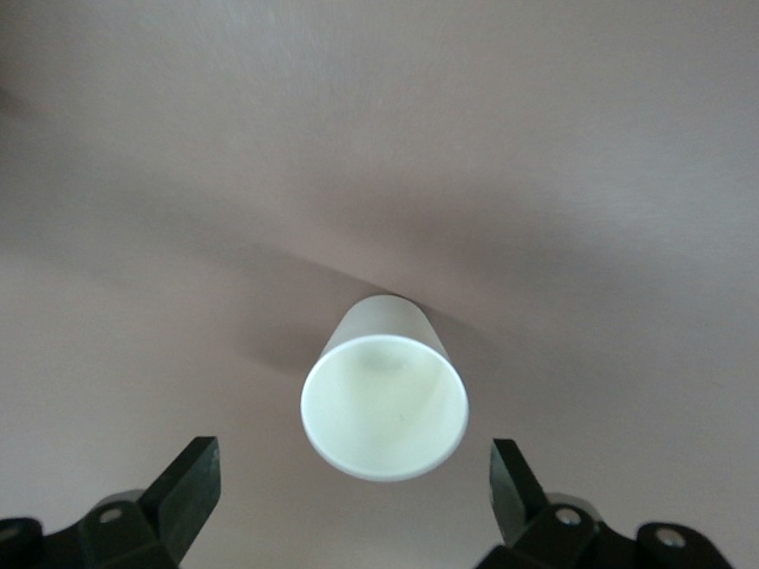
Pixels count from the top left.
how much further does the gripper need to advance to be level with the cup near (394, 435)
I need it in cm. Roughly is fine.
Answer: 7 centimetres
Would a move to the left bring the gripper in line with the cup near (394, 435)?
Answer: No
